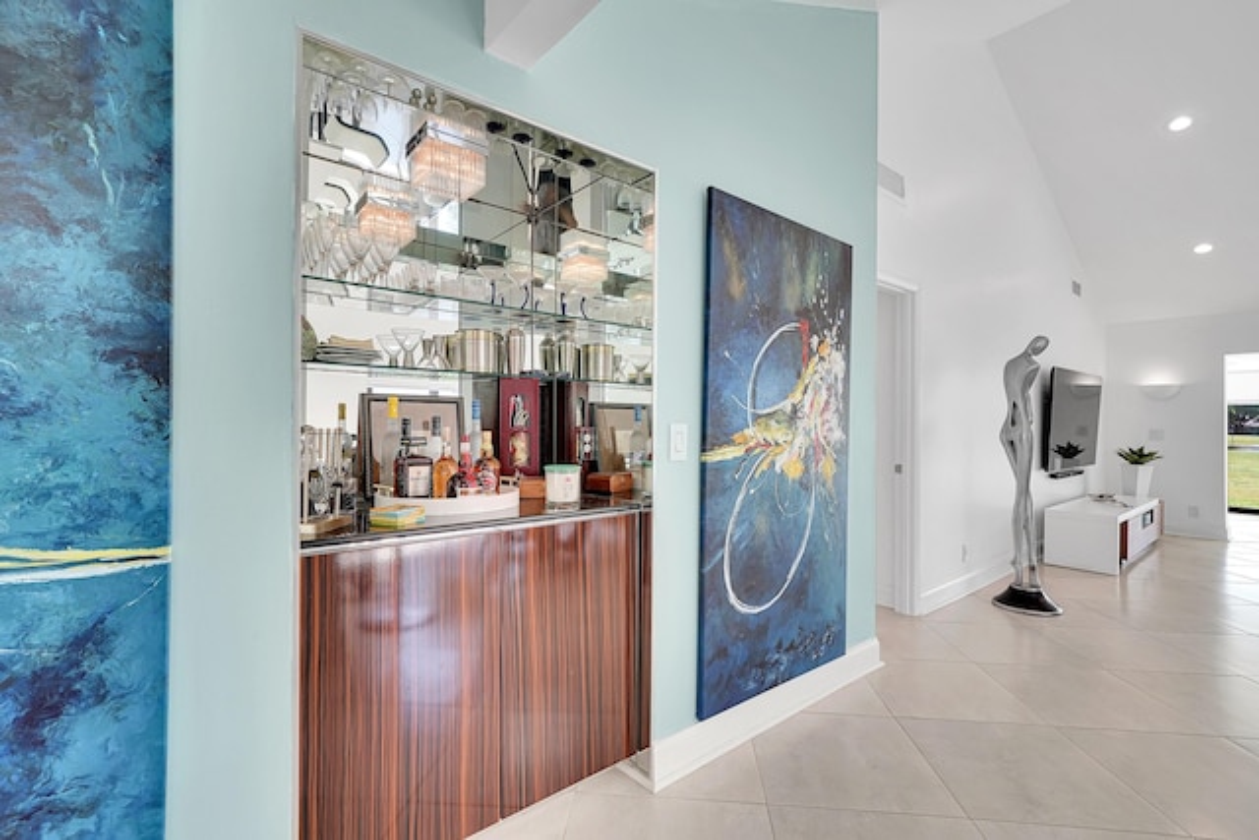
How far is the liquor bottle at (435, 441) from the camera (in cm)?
174.8
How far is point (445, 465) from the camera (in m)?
1.665
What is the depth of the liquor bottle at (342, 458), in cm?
156.8
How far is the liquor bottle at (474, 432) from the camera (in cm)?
180.6
